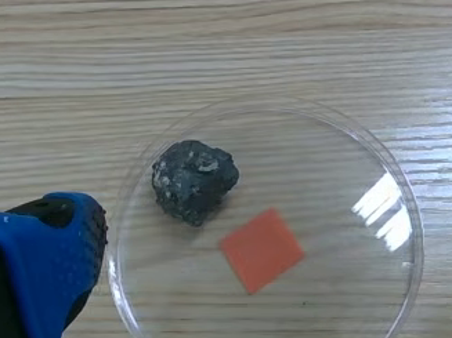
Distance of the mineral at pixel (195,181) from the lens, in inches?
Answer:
6.0 in, roughly.
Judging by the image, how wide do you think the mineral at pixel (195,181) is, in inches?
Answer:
I'd put it at 0.9 in.
